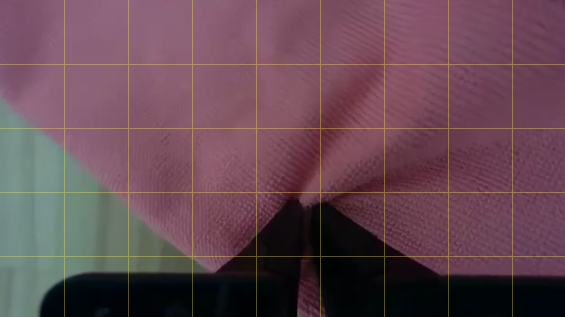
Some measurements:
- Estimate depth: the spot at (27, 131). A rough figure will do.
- Measured from the camera, the spot at (27, 131) is 11 cm away.
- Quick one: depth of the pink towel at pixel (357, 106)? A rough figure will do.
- Relative to the camera, the pink towel at pixel (357, 106) sits at a depth of 10 cm.
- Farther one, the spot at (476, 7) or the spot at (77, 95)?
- Checking the spot at (476, 7) against the spot at (77, 95), the farther from the camera turns out to be the spot at (77, 95).
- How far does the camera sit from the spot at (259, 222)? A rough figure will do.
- The picture puts the spot at (259, 222) at a depth of 10 cm.
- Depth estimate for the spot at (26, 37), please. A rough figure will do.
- The camera is separated from the spot at (26, 37) by 11 cm.
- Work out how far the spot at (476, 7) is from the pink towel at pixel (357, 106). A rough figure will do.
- The pink towel at pixel (357, 106) lies at a distance from the spot at (476, 7) of about 4 cm.
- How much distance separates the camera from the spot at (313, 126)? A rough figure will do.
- The estimated depth of the spot at (313, 126) from the camera is 10 cm.
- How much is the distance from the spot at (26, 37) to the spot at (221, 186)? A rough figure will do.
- Going straight from the spot at (26, 37) to the spot at (221, 186) covers 9 cm.
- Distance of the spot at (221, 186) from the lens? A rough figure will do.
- From the look of it, the spot at (221, 186) is 10 cm from the camera.
